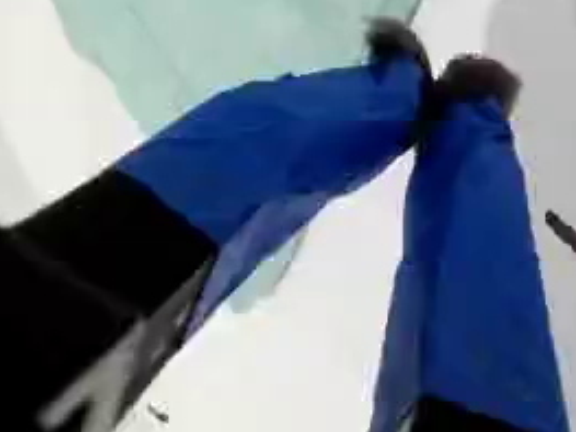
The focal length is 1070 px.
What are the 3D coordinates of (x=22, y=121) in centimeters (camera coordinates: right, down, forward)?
(-9.4, -3.4, 40.4)

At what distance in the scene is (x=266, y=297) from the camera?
11.51 inches

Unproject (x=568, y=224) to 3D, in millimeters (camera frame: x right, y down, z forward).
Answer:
(55, 2, 207)

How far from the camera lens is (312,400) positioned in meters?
0.282

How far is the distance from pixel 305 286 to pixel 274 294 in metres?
0.014

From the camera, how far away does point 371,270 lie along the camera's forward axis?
0.257 metres

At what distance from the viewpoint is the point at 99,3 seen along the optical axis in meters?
0.344

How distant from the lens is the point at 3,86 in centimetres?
41.2

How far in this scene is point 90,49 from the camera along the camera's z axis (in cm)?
35.3

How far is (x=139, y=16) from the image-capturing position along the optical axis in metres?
0.326

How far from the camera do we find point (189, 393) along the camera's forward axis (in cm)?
33.0

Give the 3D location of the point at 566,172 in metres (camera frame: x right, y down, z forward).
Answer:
(0.055, -0.009, 0.207)

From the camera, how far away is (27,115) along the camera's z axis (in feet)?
1.311
